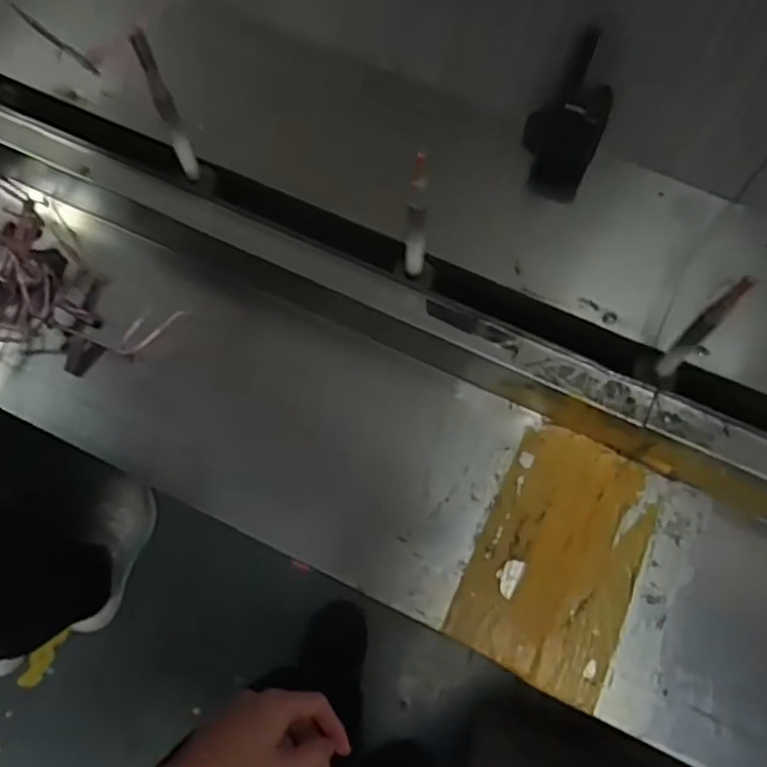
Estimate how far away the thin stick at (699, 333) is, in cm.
58.2
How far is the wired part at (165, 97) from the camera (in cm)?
67.9
